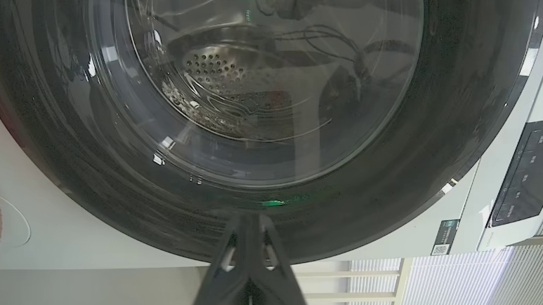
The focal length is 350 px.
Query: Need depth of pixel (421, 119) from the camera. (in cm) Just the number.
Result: 32.7
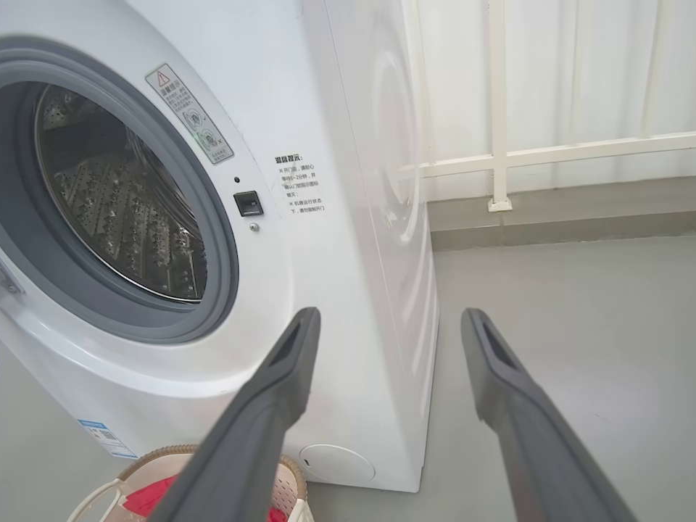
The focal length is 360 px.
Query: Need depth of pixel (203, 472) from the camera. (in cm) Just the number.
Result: 5.9
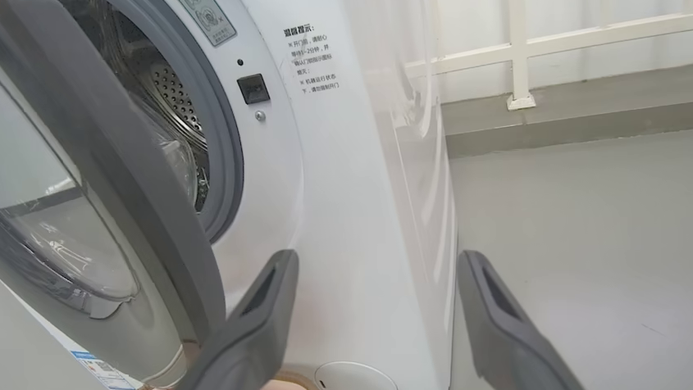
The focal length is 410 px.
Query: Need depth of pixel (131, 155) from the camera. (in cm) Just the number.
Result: 20.6
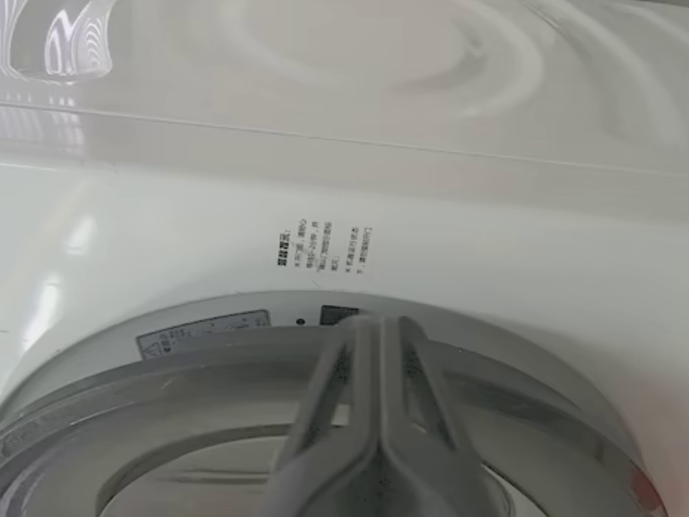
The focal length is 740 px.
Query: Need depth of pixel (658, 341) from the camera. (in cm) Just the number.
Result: 41.5
